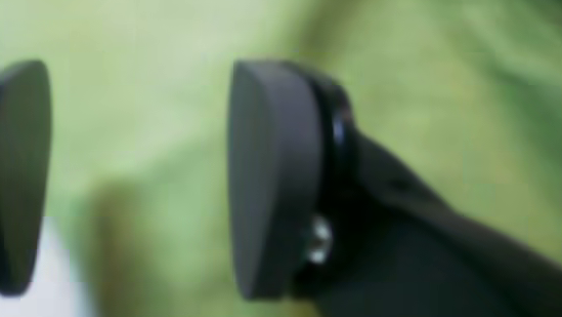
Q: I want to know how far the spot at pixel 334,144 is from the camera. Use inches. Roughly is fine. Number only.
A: 3
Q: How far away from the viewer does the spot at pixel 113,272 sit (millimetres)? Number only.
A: 161
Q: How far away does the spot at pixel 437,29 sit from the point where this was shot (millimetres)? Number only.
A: 251
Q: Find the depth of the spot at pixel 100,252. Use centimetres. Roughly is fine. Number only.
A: 16
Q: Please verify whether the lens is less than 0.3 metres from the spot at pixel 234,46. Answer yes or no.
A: yes
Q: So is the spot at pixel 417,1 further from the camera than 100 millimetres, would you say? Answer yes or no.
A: yes
